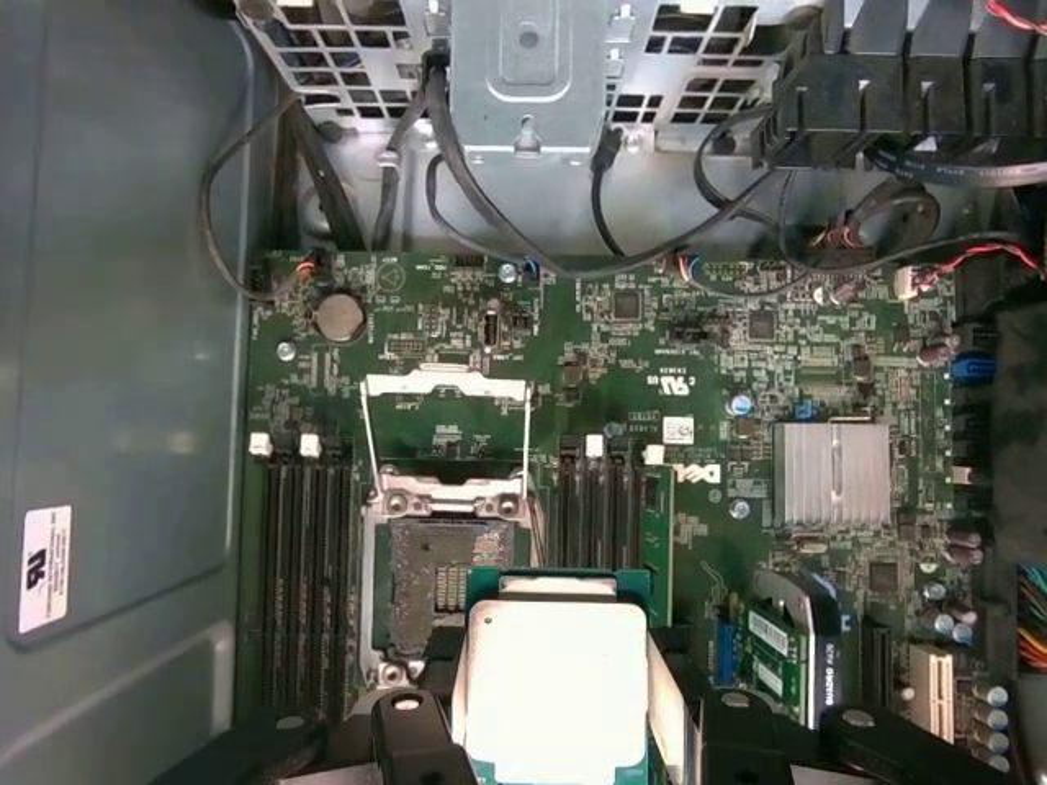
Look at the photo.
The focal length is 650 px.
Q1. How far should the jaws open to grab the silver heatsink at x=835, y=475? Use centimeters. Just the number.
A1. 4.7

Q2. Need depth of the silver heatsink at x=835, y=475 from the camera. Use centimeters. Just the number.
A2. 26.5

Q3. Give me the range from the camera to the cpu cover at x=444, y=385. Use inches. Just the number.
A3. 10.9

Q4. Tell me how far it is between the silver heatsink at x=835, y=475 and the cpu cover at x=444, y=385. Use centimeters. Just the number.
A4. 16.6

